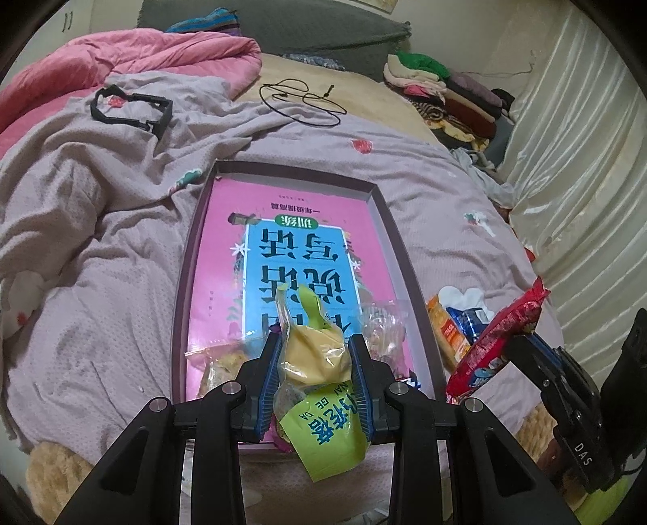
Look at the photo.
### 30 centimeters: is the spot at <445, 175> farther than that from the camera? Reply YES or NO.
YES.

### What depth does the camera see the spot at <295, 243> at?
Around 27 centimeters.

### How far would I have to move to get from the spot at <290, 427> to the spot at <445, 175> in a straight line?
Around 64 centimeters.

### Compute the depth of the spot at <373, 268> in camera coordinates.
Around 28 centimeters.

### Estimate the camera's range to the spot at <271, 263>.
Around 24 centimeters.

### dist the spot at <295, 243> to the spot at <271, 263>?
Around 4 centimeters.

### camera distance: the spot at <389, 82> less than the spot at <290, 427>? Reply YES or NO.
NO.

